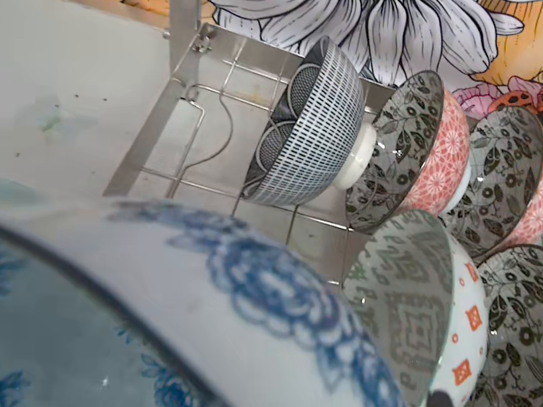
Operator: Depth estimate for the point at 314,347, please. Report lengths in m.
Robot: 0.067
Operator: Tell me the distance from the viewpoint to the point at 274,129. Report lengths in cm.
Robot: 35.0
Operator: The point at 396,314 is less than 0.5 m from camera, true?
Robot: Yep
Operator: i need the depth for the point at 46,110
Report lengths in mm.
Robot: 389
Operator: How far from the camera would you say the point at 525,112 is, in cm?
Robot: 28.2
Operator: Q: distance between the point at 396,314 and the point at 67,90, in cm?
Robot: 30.0
